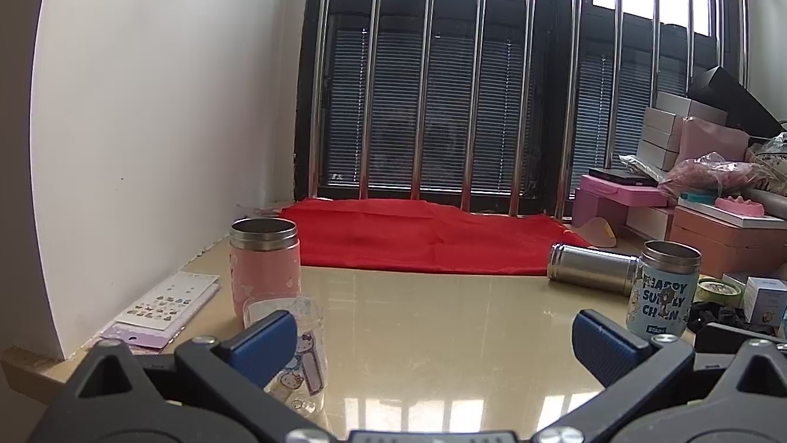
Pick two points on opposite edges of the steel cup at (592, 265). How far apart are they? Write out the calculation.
Physical size ≈ 6.2 cm
Edges: (588, 287), (596, 248)
Size in pixels = sqrt((596 - 588)^2 + (287 - 248)^2) = 40 px
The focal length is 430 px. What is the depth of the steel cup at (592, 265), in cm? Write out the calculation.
Depth = focal length * physical size / size in pixels = 430 * 6.2 / 40 = 66.7 cm
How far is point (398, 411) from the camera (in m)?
0.34
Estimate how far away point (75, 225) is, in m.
0.34
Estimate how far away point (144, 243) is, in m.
0.49
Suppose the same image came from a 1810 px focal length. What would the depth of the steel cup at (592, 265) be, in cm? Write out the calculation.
Depth = focal length * physical size / size in pixels = 1810 * 6.2 / 40 = 280.6 cm
